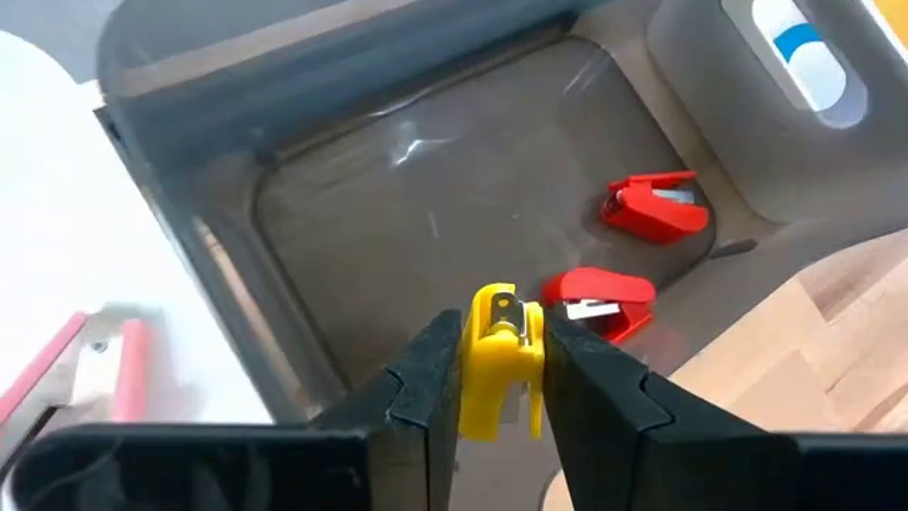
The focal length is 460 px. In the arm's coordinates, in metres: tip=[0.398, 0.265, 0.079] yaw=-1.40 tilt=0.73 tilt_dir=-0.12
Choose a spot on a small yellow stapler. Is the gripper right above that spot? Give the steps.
Small yellow stapler: at (495, 354)
Going straight down, the gripper lands at: (499, 340)
Error right in the picture ≈ -0.007 m
Error up in the picture ≈ -0.005 m
Picture right, in the arm's axes = (cos(yaw), sin(yaw)) = (cos(-1.40), sin(-1.40)) = (0.170, -0.985)
Picture up, in the arm's axes = (-sin(yaw), cos(yaw)) = (0.985, 0.170)
Move = error right × picture right + error up × picture up = -0.007 × (0.170, -0.985) + (-0.005) × (0.985, 0.170) = (-0.006, 0.006) m
Target = tip + move = (0.398, 0.265) + (-0.006, 0.006) = (0.392, 0.271) m
Distance to move = √((-0.006)² + 0.006²) = 0.008 m
Lined up (within 0.02 m)? 0.008 < 0.02, so yes
